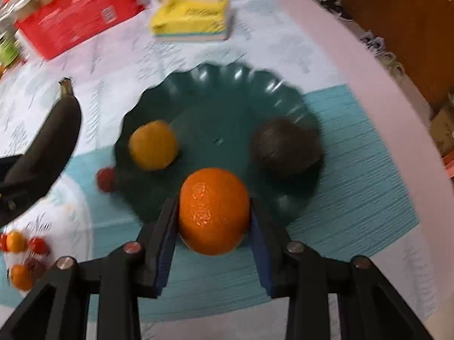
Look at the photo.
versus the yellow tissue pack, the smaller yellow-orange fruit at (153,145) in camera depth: closer
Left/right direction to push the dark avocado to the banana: left.
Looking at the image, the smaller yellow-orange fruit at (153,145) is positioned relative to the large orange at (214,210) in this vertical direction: up.
